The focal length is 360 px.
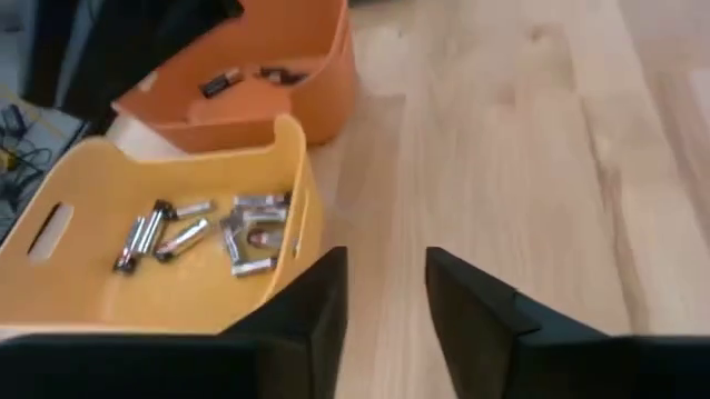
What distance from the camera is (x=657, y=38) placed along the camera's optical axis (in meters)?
0.29

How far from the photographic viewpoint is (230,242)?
0.28 metres

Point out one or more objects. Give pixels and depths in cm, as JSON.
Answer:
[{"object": "batteries", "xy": [193, 235], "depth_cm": 29.0}]

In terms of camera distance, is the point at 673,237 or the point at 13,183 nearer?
the point at 673,237

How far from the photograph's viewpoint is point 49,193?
0.26m

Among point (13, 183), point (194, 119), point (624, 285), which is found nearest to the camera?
point (624, 285)

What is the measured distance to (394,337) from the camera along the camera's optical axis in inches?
8.61

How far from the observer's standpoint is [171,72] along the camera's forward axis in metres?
0.37

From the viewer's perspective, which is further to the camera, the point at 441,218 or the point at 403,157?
the point at 403,157

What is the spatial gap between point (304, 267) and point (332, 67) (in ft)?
0.48

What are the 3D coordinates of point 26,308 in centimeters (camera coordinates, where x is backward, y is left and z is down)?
(-22.7, 20.8, 6.9)

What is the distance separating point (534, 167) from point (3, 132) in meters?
3.16

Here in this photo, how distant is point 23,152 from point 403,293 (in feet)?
9.04

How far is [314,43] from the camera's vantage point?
36.7cm

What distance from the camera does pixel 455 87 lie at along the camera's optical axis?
31.9 cm

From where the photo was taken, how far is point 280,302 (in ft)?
0.23

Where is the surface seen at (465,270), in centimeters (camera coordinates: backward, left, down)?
(-8.8, -2.7, 1.8)

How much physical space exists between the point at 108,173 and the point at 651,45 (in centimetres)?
45.3
